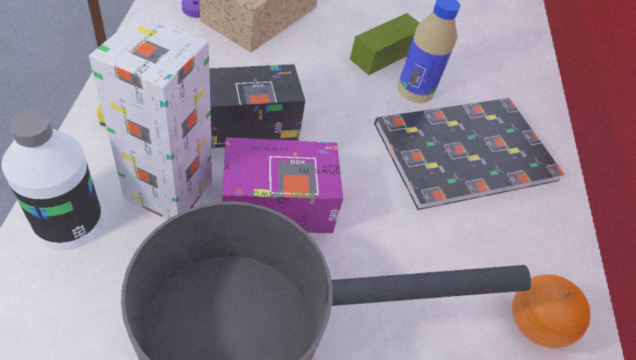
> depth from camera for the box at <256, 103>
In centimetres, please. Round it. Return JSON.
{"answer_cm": 61}
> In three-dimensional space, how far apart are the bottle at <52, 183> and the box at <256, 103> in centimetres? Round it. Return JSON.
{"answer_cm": 23}
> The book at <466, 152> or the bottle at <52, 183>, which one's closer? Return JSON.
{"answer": "bottle"}
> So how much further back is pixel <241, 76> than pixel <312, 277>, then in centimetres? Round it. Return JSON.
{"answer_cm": 13}
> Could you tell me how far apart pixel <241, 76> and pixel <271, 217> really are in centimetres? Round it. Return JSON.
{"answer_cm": 21}
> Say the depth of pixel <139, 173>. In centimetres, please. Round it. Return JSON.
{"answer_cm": 54}
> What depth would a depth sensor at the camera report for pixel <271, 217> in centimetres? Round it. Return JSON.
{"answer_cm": 50}
